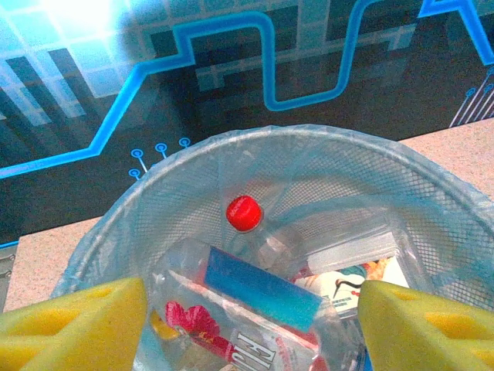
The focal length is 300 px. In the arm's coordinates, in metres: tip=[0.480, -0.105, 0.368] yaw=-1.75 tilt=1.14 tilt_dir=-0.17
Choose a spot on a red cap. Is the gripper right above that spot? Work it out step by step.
Red cap: at (245, 212)
Where the gripper would land: (258, 354)
Gap right in the picture ~ -0.010 m
Gap up in the picture ~ 0.113 m
Picture right, in the arm's axes = (cos(yaw), sin(yaw)) = (cos(-1.75), sin(-1.75)) = (-0.178, -0.984)
Picture up, in the arm's axes = (-sin(yaw), cos(yaw)) = (0.984, -0.178)
Move = gap right * picture right + gap up * picture up = -0.010 * (-0.178, -0.984) + 0.113 * (0.984, -0.178) = (0.113, -0.010) m
Goal = tip + move = (0.480, -0.105) + (0.113, -0.010) = (0.593, -0.115) m
Length of the move = sqrt(0.113**2 + (-0.010)**2) = 0.113 m
Lined up (within 0.02 m)? 0.113 >= 0.02, so no
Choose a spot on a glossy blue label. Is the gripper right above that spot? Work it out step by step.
Glossy blue label: at (258, 288)
Where the gripper would land: (258, 354)
Gap right in the picture ~ 0.002 m
Gap up in the picture ~ 0.035 m
Picture right, in the arm's axes = (cos(yaw), sin(yaw)) = (cos(-1.75), sin(-1.75)) = (-0.178, -0.984)
Picture up, in the arm's axes = (-sin(yaw), cos(yaw)) = (0.984, -0.178)
Move = gap right * picture right + gap up * picture up = 0.002 * (-0.178, -0.984) + 0.035 * (0.984, -0.178) = (0.034, -0.008) m
Goal = tip + move = (0.480, -0.105) + (0.034, -0.008) = (0.514, -0.113) m
Length of the move = sqrt(0.034**2 + (-0.008)**2) = 0.035 m
Lined up (within 0.02 m)? 0.035 >= 0.02, so no
